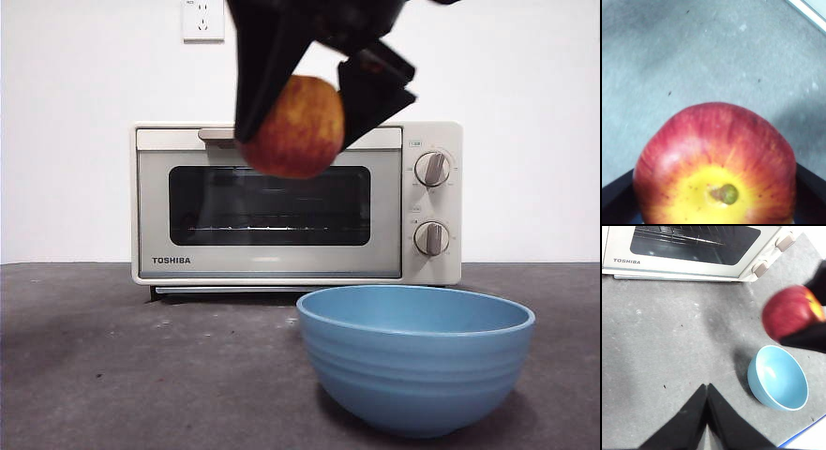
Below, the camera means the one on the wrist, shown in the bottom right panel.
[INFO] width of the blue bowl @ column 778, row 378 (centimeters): 11.3
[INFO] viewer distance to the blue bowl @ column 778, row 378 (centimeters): 43.1
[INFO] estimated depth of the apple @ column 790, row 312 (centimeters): 25.5
